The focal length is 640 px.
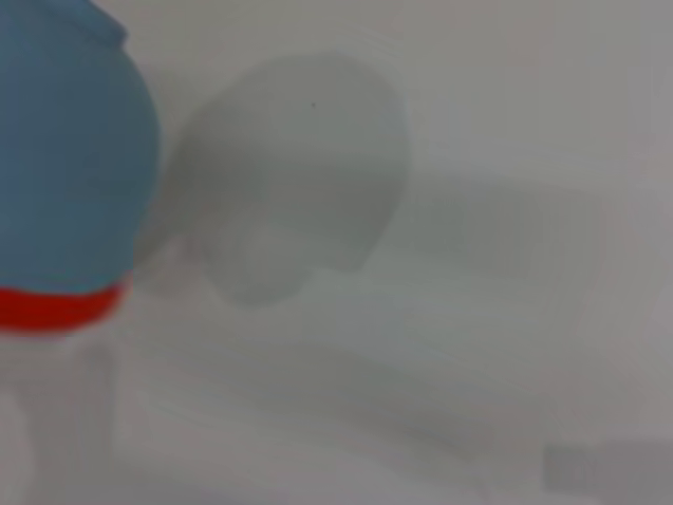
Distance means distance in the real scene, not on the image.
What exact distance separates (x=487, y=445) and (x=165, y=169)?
9.24 inches

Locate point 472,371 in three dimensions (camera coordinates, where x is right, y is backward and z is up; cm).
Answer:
(5.9, -27.9, -5.2)

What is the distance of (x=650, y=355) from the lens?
25.6 cm

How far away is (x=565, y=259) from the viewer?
0.279m

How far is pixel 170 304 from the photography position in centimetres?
34.6

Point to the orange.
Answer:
(51, 307)

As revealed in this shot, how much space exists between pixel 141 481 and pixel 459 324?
0.572ft

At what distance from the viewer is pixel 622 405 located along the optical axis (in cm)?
25.4

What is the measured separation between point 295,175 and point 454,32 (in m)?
0.112

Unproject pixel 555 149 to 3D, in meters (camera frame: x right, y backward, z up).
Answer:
(0.101, -0.297, 0.048)

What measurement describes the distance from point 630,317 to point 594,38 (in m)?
0.136

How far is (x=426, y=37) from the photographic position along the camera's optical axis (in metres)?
0.341

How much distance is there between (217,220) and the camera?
1.155ft

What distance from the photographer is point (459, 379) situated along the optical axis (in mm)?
280

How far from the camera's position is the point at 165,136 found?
1.261ft
